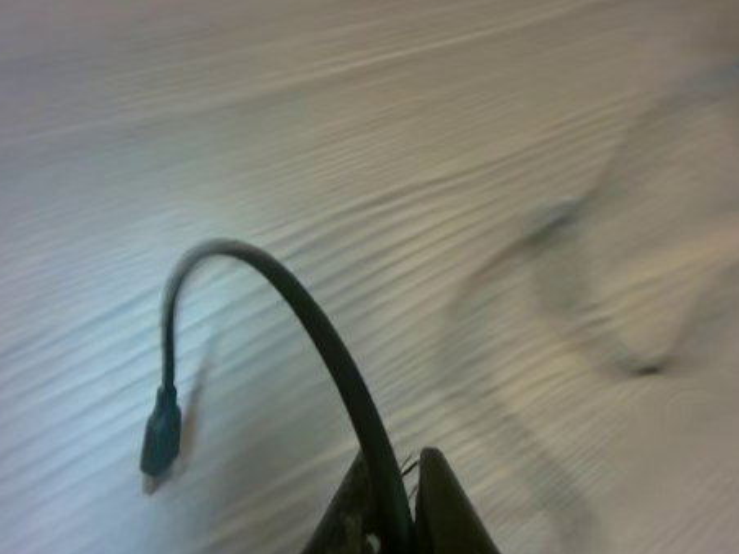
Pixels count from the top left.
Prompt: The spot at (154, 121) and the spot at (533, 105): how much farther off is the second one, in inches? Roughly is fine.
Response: 3

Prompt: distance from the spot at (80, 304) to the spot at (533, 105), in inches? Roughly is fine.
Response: 12

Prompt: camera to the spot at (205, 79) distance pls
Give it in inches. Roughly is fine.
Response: 12

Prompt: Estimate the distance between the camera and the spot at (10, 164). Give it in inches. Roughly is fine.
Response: 11

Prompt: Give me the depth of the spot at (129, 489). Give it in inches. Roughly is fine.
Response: 10

